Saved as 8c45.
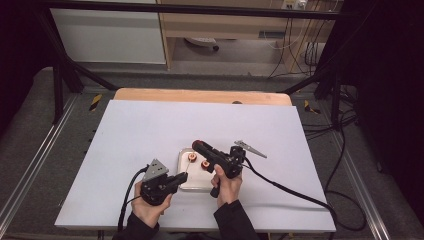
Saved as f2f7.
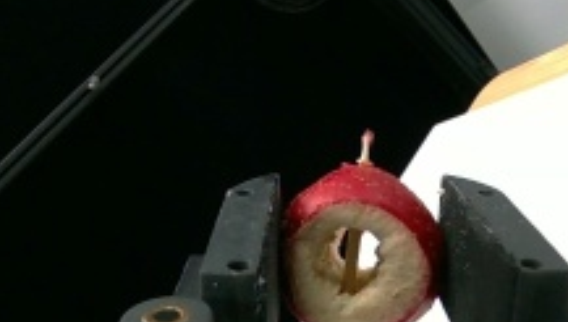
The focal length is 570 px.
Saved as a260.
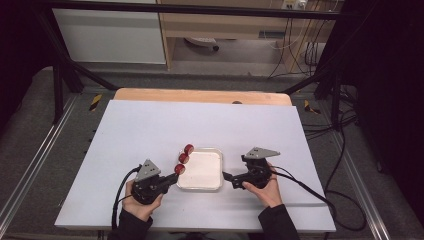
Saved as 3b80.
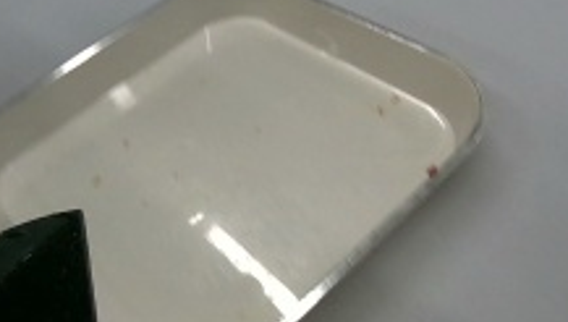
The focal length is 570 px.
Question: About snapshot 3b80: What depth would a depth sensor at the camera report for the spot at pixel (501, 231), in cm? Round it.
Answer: 16

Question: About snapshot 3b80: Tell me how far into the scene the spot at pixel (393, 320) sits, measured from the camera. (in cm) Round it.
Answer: 15

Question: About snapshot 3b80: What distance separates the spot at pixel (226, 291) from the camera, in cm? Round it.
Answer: 17

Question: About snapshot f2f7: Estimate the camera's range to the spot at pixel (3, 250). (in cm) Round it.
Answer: 102

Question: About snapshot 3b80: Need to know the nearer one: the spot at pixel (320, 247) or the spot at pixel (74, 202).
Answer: spot at pixel (320, 247)

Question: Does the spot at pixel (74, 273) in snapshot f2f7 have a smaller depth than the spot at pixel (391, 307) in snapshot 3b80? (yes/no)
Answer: no

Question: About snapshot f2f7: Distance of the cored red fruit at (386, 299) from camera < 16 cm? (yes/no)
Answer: yes

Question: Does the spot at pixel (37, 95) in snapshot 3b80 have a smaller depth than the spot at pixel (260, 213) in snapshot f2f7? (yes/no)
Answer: no

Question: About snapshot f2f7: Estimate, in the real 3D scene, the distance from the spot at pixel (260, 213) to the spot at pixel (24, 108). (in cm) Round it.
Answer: 109

